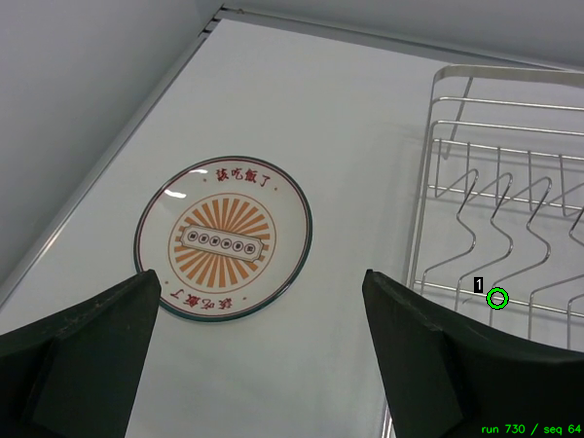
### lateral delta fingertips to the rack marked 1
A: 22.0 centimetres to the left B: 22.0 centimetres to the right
B

